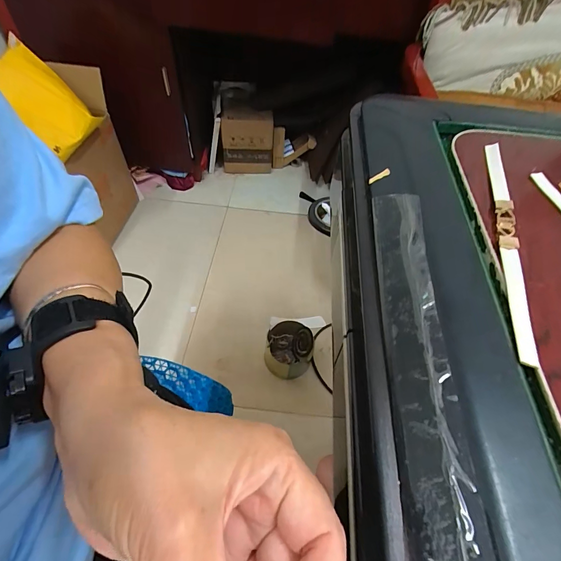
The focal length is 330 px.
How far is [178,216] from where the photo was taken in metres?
1.322

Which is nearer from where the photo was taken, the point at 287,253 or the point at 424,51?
the point at 424,51

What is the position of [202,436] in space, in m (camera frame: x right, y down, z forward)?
(-0.033, 0.065, 0.140)

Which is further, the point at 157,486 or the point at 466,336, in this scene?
the point at 466,336

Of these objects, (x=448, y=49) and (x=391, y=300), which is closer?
(x=391, y=300)

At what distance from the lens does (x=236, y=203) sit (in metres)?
1.342

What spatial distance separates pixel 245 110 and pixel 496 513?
4.508ft

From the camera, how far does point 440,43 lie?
83.5 centimetres

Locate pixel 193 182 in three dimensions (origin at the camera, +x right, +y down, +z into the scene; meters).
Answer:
(-0.361, -0.405, 1.374)

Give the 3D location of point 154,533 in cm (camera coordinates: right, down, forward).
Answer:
(-4.1, 8.2, 10.8)

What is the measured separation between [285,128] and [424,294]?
4.271 ft

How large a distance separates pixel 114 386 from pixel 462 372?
0.567 feet

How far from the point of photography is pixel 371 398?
18.7cm

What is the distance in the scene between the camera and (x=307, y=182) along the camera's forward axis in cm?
141.2

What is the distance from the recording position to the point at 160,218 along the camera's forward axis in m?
1.338

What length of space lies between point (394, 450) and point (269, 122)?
1319 millimetres

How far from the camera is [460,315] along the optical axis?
195mm

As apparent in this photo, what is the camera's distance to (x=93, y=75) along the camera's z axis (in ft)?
3.160

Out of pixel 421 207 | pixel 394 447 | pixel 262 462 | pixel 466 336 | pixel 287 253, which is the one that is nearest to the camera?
pixel 262 462

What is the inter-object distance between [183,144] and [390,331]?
4.125 feet

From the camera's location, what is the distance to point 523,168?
0.938 feet

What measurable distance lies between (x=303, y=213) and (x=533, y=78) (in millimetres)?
780

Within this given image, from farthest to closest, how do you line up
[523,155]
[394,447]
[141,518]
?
[523,155], [394,447], [141,518]
